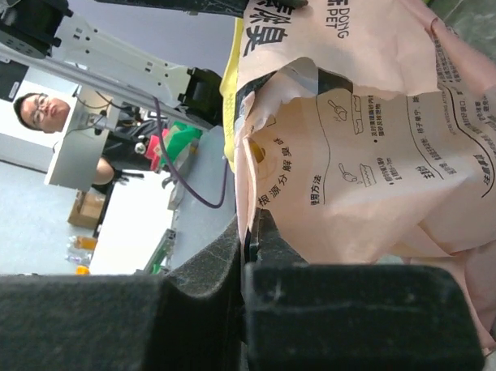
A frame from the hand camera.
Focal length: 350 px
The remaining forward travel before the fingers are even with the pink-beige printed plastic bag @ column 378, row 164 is 4 centimetres.
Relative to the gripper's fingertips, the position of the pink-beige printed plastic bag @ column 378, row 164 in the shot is higher.
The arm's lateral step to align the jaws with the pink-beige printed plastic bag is 6 centimetres right.
